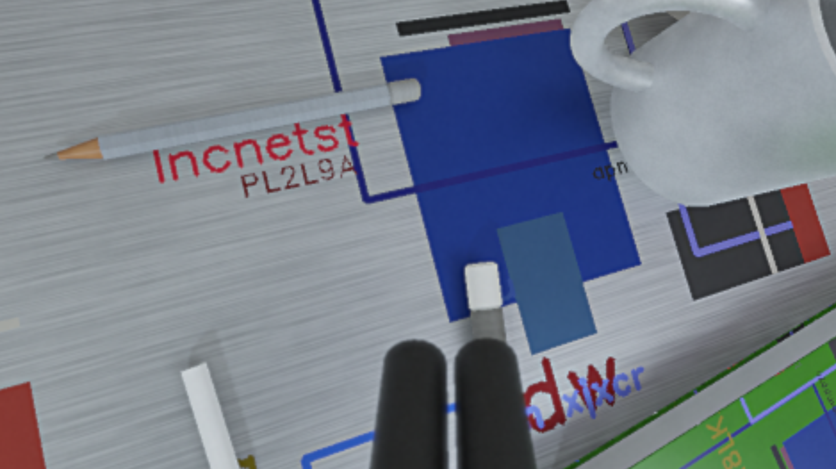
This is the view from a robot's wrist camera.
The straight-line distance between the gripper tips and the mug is 5 inches.
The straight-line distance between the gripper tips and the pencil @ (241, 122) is 4 inches.
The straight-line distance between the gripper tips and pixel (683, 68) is 5 inches.
